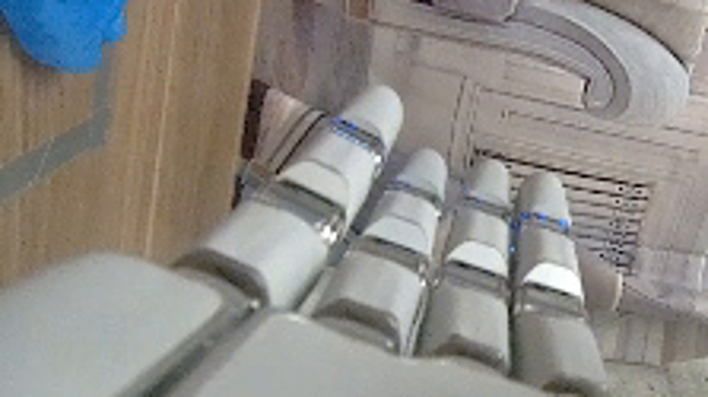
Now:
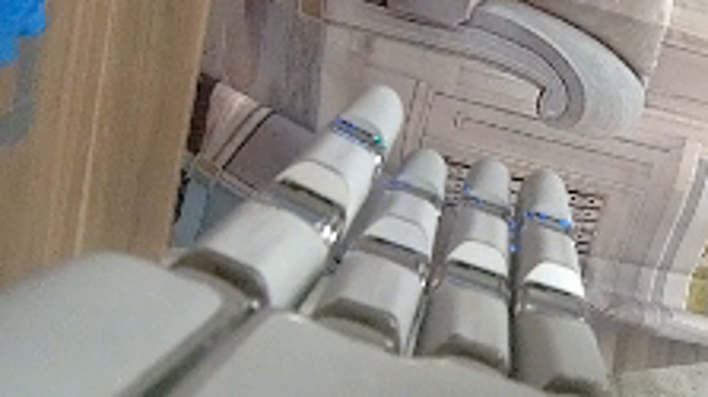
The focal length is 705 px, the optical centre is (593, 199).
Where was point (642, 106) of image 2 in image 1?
[688, 93]
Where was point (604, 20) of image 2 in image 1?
[647, 8]
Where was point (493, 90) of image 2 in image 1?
[539, 83]
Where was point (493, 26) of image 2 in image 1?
[538, 20]
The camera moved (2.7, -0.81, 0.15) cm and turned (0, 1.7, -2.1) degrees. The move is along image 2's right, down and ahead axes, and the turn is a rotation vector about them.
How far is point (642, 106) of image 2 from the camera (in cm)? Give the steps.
Same point in image 1: (688, 93)
Lens distortion: small, but non-square pixels can throw off triangulation
Estimated depth ≈ 69.2 cm
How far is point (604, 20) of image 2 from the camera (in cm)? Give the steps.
Same point in image 1: (647, 8)
Lens distortion: small, but non-square pixels can throw off triangulation
Estimated depth ≈ 66.9 cm
